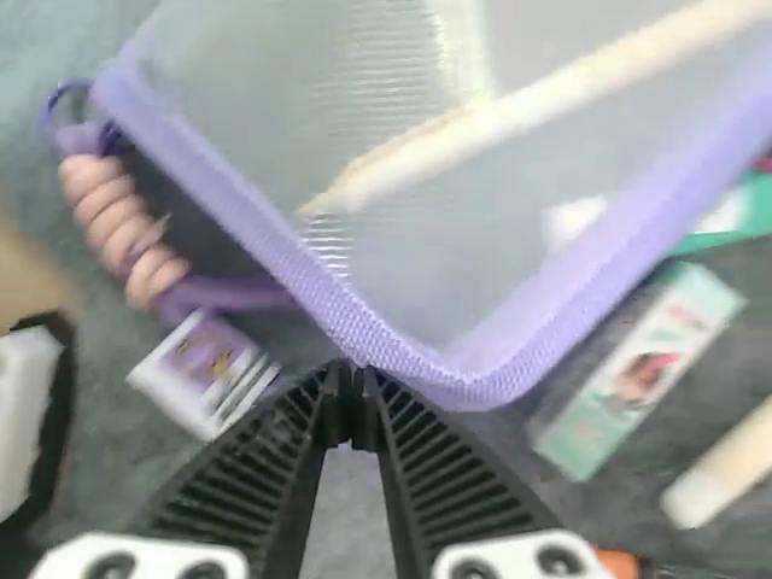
* **the pink zip charm width across:** 20 millimetres
* **the pink zip charm depth estimate:** 157 millimetres
* **the pouch observed depth:** 153 millimetres
* **the pink zip charm end-to-end length:** 48 millimetres
